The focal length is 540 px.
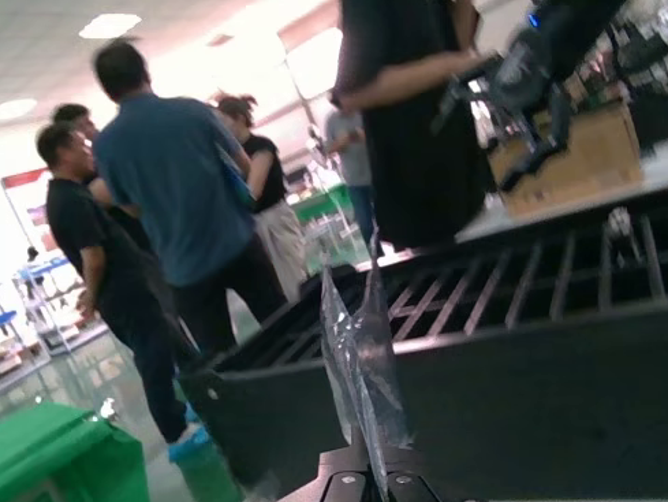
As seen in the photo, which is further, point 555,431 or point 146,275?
point 146,275

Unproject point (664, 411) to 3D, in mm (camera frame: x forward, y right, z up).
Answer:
(364, 225, -109)

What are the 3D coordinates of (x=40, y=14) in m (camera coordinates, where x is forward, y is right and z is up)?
(5.561, -3.106, 2.500)

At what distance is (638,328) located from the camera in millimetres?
352

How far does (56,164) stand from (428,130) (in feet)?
5.855

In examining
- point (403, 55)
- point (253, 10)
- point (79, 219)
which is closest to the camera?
point (403, 55)

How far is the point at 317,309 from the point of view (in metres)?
0.773

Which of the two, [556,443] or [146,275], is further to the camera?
[146,275]

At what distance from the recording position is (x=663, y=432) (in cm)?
37.0

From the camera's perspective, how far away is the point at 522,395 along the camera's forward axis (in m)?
0.406

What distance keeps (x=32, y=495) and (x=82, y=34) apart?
640.2 cm

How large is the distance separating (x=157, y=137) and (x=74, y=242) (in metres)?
0.863

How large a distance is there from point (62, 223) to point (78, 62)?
18.653ft

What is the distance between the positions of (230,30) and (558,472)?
829.4 centimetres

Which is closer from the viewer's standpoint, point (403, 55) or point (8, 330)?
point (403, 55)

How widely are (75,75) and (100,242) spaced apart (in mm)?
6041

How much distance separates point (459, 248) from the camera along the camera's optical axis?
71.5cm

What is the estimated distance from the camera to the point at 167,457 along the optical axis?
101.21 inches

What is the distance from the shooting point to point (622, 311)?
1.177 ft

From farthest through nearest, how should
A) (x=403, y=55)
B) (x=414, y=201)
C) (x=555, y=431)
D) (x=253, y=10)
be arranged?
1. (x=253, y=10)
2. (x=414, y=201)
3. (x=403, y=55)
4. (x=555, y=431)

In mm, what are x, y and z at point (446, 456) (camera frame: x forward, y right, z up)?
(457, 95, -174)

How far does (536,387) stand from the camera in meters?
0.399

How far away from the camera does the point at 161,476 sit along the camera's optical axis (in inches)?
93.60
